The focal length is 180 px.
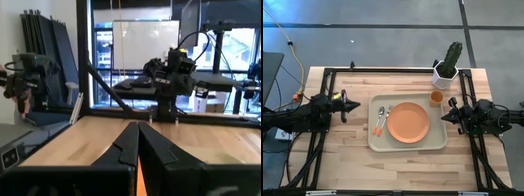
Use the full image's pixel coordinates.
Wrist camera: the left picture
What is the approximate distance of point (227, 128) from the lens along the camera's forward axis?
0.71 metres

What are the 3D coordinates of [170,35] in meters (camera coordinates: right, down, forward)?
(0.724, -1.129, 3.212)

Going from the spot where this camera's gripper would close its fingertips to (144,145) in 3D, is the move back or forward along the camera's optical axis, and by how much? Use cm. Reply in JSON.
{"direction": "back", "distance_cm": 2.5}

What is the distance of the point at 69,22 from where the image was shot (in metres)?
3.06

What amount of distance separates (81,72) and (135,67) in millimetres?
2690

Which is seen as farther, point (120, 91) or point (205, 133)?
point (120, 91)

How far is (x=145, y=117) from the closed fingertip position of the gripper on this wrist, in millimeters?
680

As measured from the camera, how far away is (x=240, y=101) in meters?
2.85

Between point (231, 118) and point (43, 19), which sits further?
point (43, 19)

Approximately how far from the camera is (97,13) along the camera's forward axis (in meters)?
3.50

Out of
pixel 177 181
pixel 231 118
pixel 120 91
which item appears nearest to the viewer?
pixel 177 181

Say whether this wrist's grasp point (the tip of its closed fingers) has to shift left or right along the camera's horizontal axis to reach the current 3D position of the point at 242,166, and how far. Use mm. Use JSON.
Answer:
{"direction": "right", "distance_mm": 18}

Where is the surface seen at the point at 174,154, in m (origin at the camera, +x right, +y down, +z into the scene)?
(0.016, 0.021, 0.067)

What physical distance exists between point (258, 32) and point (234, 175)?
4237 mm

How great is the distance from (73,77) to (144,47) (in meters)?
1.43

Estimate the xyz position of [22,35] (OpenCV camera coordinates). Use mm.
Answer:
(-1694, -986, 2669)

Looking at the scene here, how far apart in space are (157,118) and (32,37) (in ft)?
8.91

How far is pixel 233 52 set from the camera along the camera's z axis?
11.557ft

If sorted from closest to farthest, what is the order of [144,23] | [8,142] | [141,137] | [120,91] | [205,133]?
1. [141,137]
2. [205,133]
3. [120,91]
4. [8,142]
5. [144,23]

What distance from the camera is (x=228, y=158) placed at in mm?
462

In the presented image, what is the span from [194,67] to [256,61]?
11.961ft

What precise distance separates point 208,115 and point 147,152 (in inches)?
31.55

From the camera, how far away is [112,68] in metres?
3.48

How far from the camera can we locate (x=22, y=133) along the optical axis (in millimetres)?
2576

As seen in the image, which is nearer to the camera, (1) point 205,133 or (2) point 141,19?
(1) point 205,133

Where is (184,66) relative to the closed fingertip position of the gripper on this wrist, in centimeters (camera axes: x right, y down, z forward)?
(17.0, -12.2, 48.0)

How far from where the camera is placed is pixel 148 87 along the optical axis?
3.848ft
